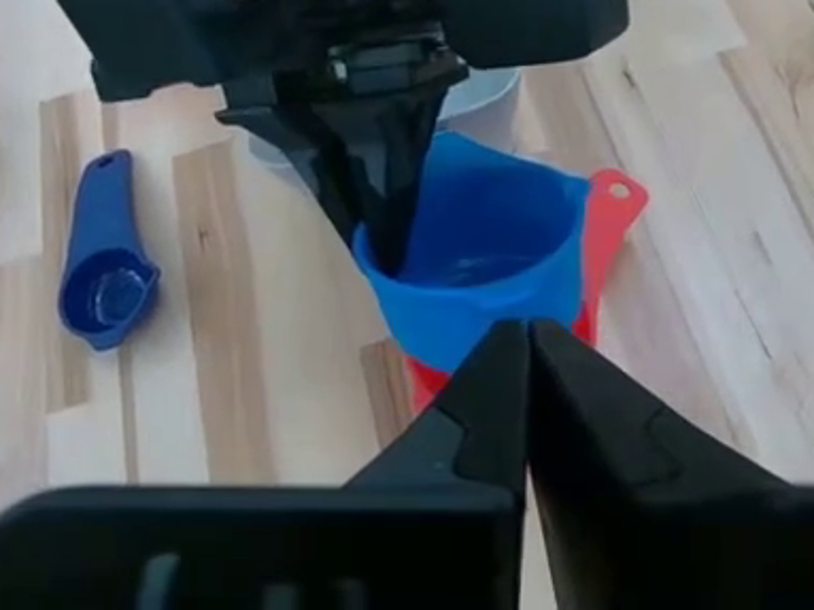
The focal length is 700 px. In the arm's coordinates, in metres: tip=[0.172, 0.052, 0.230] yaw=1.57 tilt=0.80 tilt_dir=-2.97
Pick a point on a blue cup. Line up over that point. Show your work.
Blue cup: at (492, 256)
Spot straight below the gripper: (577, 479)
Error right in the image ≈ -0.024 m
Error up in the image ≈ 0.075 m
Image right, in the arm's axes = (cos(yaw), sin(yaw)) = (cos(1.57), sin(1.57)) = (0.001, 1.000)
Image up, in the arm's axes = (-sin(yaw), cos(yaw)) = (-1.000, 0.001)
Move = error right × image right + error up × image up = -0.024 × (0.001, 1.000) + 0.075 × (-1.000, 0.001) = (-0.075, -0.024) m
New position = tip + move = (0.172, 0.052) + (-0.075, -0.024) = (0.097, 0.028) m
Length of the move = √((-0.075)² + (-0.024)²) = 0.079 m
Lined up before moving (within 0.02 m)? 0.079 ≥ 0.02, so no
